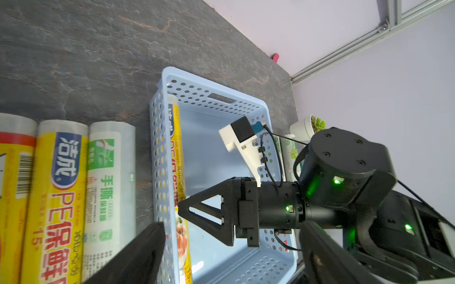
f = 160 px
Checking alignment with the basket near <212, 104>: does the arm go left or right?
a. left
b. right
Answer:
a
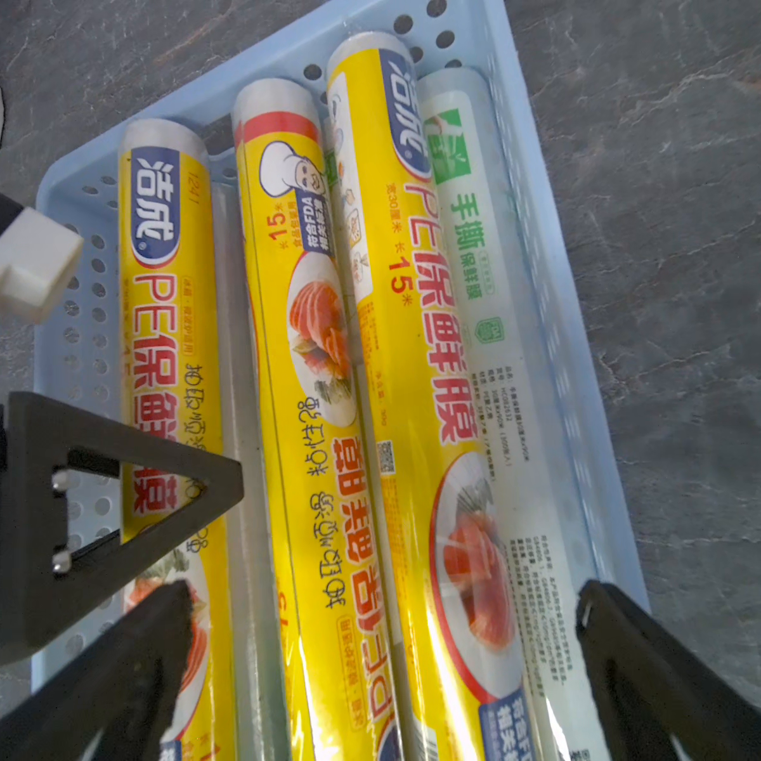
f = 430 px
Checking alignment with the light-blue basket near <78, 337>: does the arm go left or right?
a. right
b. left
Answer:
b
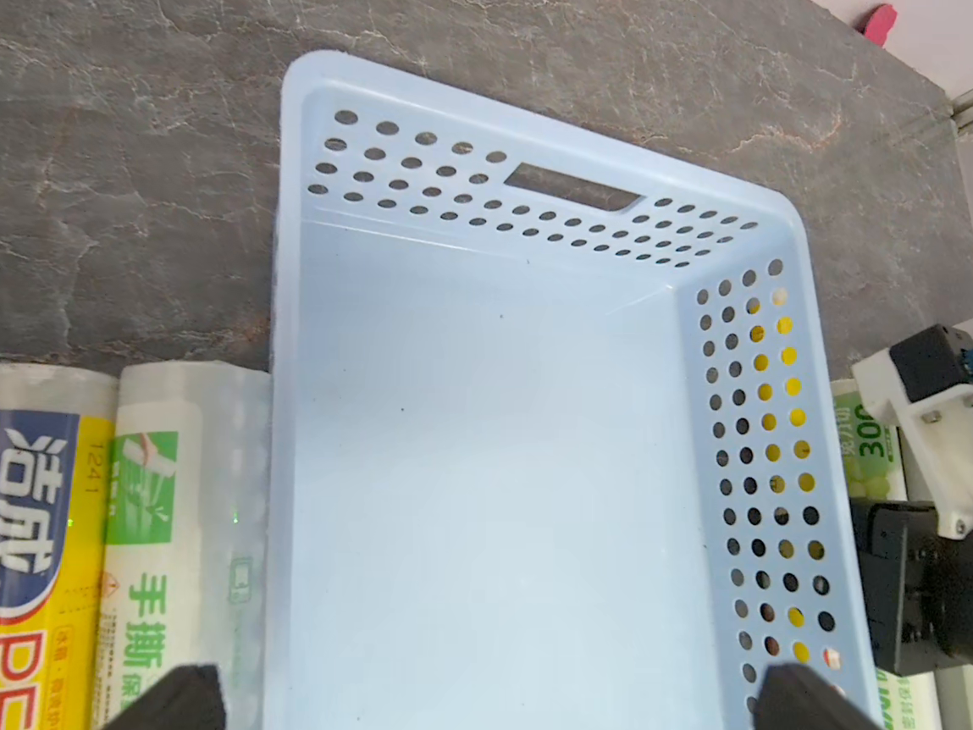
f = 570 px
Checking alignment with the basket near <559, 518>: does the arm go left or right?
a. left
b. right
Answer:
b
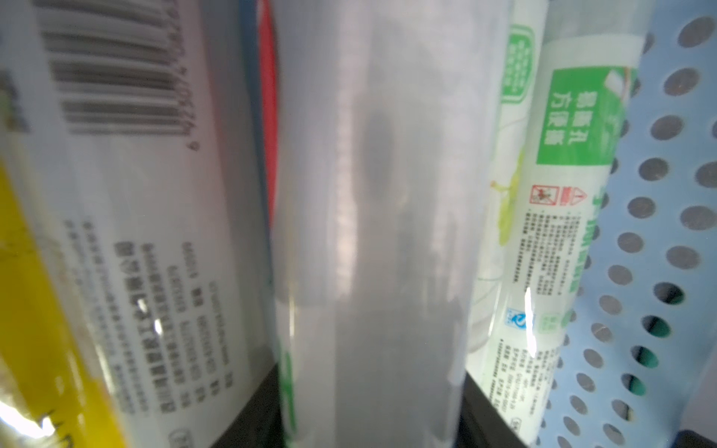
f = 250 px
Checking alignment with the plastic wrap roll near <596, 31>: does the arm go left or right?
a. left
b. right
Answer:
b
